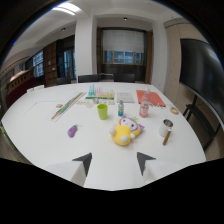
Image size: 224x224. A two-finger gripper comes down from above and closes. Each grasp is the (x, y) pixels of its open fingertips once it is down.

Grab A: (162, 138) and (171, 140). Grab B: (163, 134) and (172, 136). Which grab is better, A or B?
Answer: B

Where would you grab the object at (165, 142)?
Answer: [[164, 134], [171, 136]]

